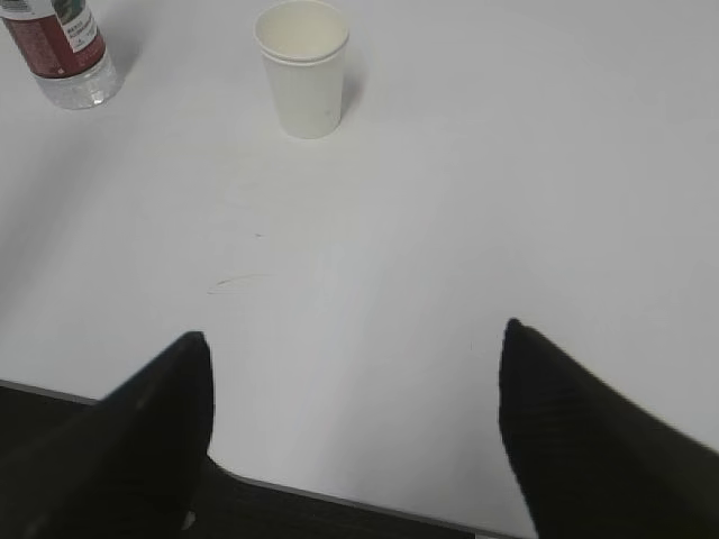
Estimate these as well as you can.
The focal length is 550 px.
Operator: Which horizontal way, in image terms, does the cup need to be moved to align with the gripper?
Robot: right
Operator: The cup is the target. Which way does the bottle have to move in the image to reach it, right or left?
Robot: right
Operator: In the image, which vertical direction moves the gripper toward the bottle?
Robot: up
